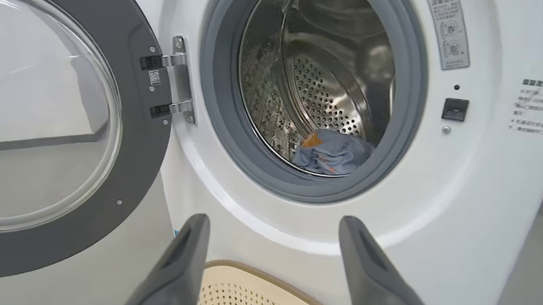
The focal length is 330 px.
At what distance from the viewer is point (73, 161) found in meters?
0.422

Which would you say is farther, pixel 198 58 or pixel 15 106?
pixel 198 58

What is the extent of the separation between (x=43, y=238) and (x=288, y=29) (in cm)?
58.1

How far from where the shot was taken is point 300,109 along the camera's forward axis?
2.506ft

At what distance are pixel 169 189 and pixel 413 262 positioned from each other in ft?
1.454

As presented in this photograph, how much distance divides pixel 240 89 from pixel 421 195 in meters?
0.326

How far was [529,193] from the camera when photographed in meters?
0.295

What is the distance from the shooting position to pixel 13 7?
337mm

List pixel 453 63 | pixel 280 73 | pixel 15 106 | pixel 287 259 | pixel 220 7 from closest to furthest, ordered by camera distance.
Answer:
pixel 453 63, pixel 15 106, pixel 220 7, pixel 287 259, pixel 280 73

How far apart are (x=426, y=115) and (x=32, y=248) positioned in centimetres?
51.9

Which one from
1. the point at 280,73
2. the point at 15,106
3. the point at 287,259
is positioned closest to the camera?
the point at 15,106

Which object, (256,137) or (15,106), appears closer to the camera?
(15,106)

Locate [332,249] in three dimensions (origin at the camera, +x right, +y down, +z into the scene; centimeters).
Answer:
(8.8, 13.9, 45.5)

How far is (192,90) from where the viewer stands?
1.696ft

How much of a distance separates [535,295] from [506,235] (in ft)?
1.604

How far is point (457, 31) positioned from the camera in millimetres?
303

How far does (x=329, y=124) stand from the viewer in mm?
754

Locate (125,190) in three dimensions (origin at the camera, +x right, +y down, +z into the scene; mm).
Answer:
(-222, 59, 487)

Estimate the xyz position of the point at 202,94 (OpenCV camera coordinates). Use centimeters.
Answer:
(-10.6, -9.0, 50.8)

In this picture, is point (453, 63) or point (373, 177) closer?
point (453, 63)

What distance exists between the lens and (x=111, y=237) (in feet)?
2.815

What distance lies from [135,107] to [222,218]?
23.3 centimetres

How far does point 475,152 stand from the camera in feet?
1.045
